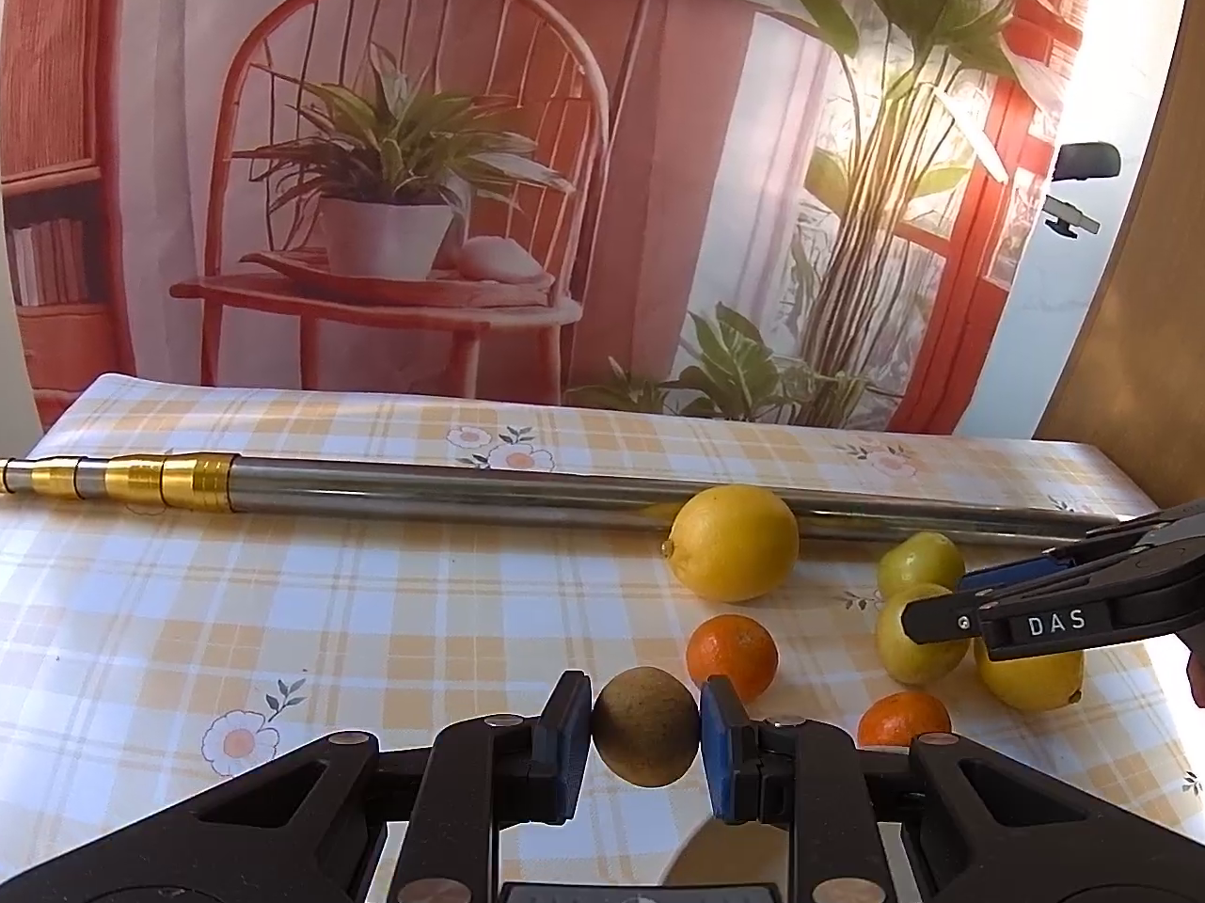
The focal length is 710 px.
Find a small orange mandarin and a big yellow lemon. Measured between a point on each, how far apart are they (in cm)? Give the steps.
Small orange mandarin: pixel (735, 648), depth ≈ 27.6 cm
Big yellow lemon: pixel (735, 542), depth ≈ 31.3 cm
Gap in the image plane ≈ 4.2 cm
Depth gap = 31.3 − 27.6 = 3.7 cm
Distance = √(gap in the image plane² + depth gap²) = √(4.2² + 3.7²) = 5.6 cm
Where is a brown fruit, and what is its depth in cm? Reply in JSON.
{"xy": [645, 724], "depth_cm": 13.6}
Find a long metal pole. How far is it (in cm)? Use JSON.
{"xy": [212, 483], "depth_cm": 30.4}
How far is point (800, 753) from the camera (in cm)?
9.5
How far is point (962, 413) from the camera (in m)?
0.832
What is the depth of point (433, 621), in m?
0.296
